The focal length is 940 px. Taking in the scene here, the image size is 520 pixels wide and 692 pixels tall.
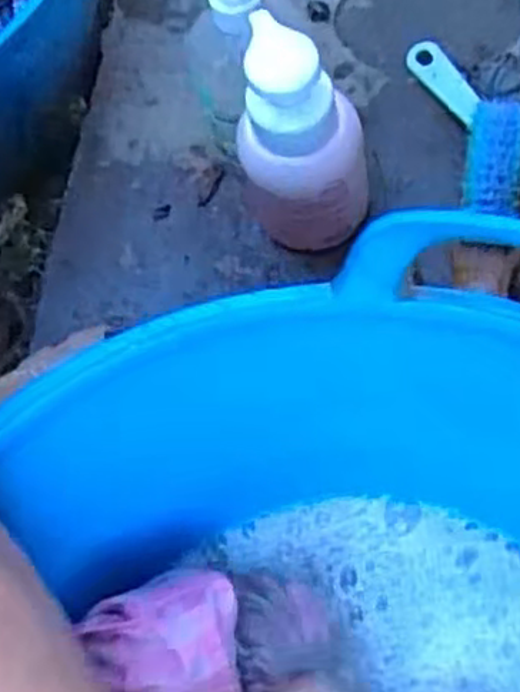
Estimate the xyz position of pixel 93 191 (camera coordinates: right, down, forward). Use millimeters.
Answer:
(-108, -102, 608)

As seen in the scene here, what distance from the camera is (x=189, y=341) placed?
37.2 cm

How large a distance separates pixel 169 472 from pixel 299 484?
2.54 inches

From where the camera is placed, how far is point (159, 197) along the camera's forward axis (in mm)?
595

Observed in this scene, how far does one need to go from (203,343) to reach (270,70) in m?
0.14

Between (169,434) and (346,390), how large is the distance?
0.08 metres

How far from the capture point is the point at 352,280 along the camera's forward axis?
34.4 centimetres

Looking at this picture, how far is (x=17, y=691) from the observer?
320 mm

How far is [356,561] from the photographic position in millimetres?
462

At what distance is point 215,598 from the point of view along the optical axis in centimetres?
41.6

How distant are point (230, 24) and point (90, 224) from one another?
0.17 m

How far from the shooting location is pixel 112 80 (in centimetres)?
62.9

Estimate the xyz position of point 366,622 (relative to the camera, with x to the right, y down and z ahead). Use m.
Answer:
(0.050, 0.125, 0.452)

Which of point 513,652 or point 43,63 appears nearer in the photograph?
point 513,652

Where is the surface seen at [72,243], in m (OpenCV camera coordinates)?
(-0.120, -0.068, 0.605)

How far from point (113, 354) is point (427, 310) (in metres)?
0.12

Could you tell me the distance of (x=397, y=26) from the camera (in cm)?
61.0

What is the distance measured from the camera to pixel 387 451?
0.43 m

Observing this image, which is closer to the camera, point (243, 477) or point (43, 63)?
point (243, 477)

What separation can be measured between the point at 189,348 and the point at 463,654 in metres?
0.19
